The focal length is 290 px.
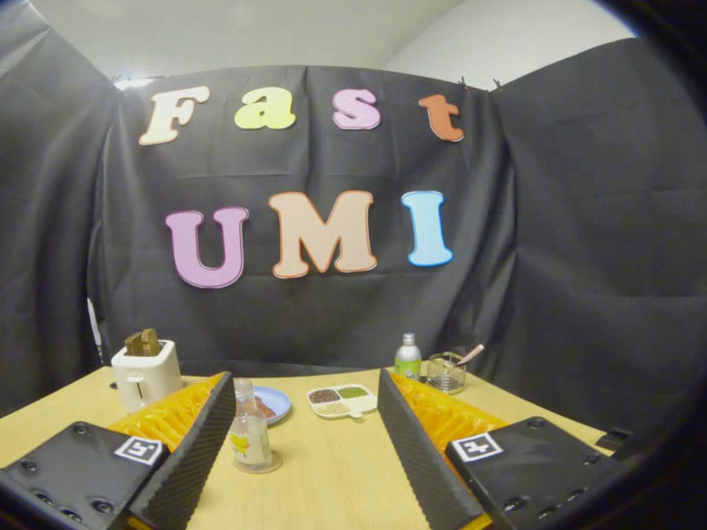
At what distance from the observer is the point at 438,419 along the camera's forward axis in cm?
9.5

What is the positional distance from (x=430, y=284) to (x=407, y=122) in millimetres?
741

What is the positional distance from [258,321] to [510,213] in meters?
1.07

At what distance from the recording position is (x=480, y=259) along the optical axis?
1061mm

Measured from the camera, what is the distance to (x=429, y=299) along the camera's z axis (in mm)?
1021

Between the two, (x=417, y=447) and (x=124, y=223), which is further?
(x=124, y=223)

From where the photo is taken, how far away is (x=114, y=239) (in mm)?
801

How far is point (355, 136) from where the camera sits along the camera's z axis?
100.4 cm

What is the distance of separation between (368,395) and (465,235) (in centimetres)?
73.9

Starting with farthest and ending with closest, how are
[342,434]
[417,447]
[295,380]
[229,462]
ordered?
[295,380] → [342,434] → [229,462] → [417,447]

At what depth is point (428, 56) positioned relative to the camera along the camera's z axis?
57.79 inches

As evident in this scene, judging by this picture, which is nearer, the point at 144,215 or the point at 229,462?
the point at 229,462

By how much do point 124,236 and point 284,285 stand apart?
0.64 metres

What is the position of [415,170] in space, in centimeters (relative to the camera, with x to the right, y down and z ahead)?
(24.5, -40.5, 104.8)

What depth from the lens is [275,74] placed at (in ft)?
3.13

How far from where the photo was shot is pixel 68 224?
2.154 ft

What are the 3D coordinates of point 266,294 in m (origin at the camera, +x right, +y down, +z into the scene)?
(-0.283, 0.112, 0.924)
